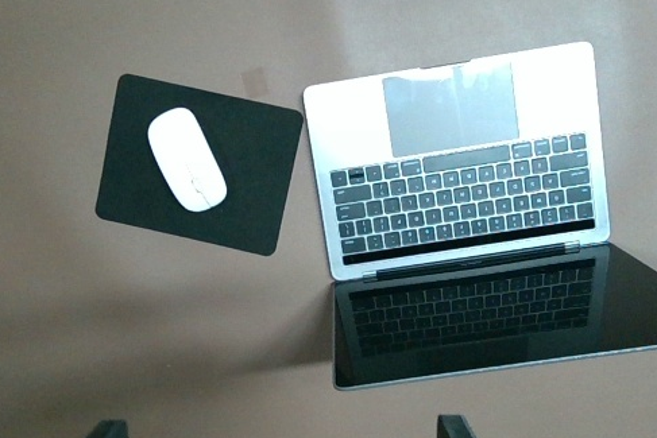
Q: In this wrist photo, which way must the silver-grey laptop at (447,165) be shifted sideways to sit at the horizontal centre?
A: left
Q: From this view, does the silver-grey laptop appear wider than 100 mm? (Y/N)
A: Y
